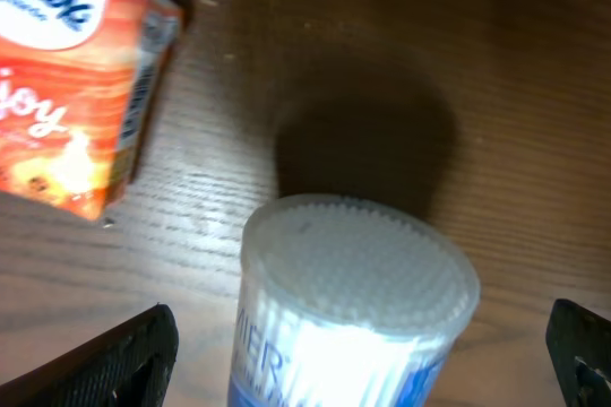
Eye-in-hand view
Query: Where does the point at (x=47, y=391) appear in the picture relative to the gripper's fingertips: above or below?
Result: Below
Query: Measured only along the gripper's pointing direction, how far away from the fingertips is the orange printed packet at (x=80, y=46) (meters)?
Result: 0.036
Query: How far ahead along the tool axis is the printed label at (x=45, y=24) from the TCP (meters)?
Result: 0.035
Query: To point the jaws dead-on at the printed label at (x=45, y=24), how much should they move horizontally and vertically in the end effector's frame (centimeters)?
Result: left 8.2 and up 7.4
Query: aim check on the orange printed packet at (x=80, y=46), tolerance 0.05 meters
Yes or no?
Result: No
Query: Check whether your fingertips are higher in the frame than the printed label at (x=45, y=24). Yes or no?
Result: No
